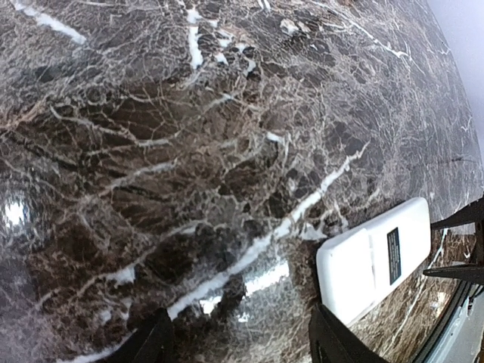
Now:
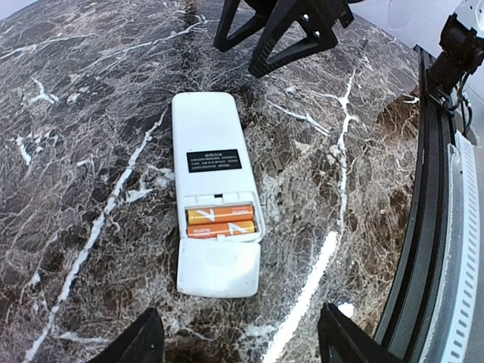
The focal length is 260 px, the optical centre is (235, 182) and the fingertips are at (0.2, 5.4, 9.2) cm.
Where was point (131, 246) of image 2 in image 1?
[278, 295]
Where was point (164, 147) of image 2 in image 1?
[353, 191]
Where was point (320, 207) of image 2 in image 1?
[394, 320]
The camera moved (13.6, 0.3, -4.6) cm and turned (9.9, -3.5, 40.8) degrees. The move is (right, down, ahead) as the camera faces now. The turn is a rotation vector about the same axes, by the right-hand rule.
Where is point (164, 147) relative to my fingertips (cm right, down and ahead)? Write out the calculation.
Same point in image 1: (353, 191)
Lens distortion: small
Corrected for the turn = (353, 191) rotated by (-9.9, 3.5, -40.8) degrees = (362, 146)
Parallax in x = 362 - 164 = 198 px
Pixels from centre = 362 - 235 = 127 px
Depth = (focal length * move right - pixels from centre * move ahead) / parallax = (260 * 13.6 - 127 * (-4.6)) / 198 = (3536 - (-584.2)) / 198 = 4120.2 / 198 = 20.8 cm
Right of the camera ≈ -5.9 cm
Down from the camera ≈ -2.9 cm
From the fingertips = (right, down, depth) - fingertips = (-5.9, -2.9, 20.8) - (0.2, 5.4, 9.2) = (-6.1, -8.3, 11.6) cm
Between the fingers? no
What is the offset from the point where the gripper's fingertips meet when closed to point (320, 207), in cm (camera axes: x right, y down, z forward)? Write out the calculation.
Same point in image 1: (394, 320)
Lens distortion: too large to triangulate
Depth ≈ 19.7 cm
Right of the camera ≈ 6.7 cm
Down from the camera ≈ 2.0 cm
From the fingertips = (right, down, depth) - fingertips = (6.7, 2.0, 19.7) - (0.2, 5.4, 9.2) = (6.5, -3.4, 10.5) cm
Between the fingers? no
